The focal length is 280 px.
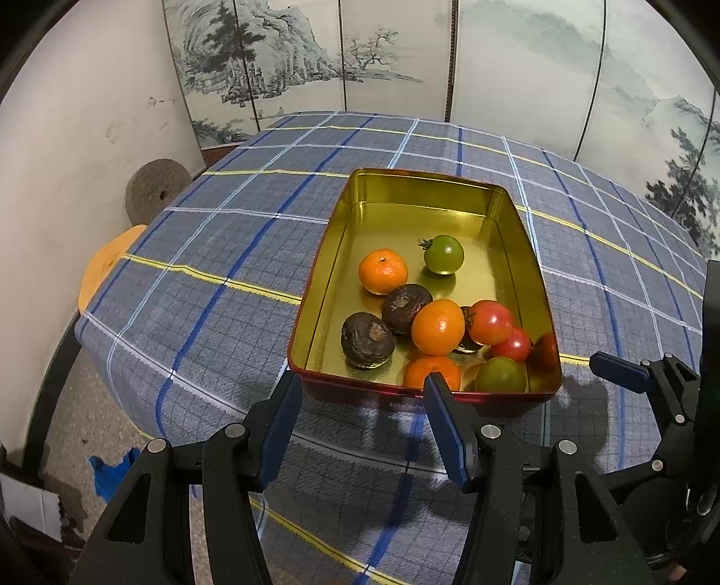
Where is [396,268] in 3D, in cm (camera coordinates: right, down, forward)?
(2.8, -2.9, 21.8)

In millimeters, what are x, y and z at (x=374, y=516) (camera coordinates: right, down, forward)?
(9, 134, 138)

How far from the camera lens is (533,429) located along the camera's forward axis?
0.164 m

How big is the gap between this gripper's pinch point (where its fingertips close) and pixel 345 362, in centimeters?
7.5

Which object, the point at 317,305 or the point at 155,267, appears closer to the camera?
the point at 317,305

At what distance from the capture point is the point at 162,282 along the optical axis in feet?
0.863

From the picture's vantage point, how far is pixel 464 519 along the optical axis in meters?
0.131

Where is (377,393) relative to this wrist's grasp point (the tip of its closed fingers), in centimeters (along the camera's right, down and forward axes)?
(0.9, 1.5, 2.0)

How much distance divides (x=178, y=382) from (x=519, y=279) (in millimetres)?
321

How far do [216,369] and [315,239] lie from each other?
166 millimetres

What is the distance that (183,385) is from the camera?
19.3 cm

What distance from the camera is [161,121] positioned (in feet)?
3.290

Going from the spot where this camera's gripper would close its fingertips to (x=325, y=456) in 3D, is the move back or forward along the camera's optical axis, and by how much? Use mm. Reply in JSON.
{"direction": "forward", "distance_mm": 33}

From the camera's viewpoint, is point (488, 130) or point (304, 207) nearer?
point (304, 207)

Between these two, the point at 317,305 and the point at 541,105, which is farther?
the point at 541,105

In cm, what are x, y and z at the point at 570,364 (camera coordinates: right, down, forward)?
(18.6, 5.3, 19.0)

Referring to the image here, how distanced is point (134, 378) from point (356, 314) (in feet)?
0.738

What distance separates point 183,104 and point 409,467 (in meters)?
1.941

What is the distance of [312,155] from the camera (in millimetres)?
418

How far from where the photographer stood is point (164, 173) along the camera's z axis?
1.121 meters

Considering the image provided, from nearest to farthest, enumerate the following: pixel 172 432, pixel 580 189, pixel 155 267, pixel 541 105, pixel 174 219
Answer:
pixel 172 432
pixel 155 267
pixel 174 219
pixel 580 189
pixel 541 105

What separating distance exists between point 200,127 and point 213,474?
183.8cm

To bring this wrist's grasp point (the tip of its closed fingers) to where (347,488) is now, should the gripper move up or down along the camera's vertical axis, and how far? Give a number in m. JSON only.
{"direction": "down", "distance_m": 0.083}

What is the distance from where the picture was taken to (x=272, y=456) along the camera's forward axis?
0.072 metres

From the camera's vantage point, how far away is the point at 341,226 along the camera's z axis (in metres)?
0.268

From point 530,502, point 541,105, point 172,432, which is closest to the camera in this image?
point 530,502

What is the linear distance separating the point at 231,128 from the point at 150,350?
1.499 meters
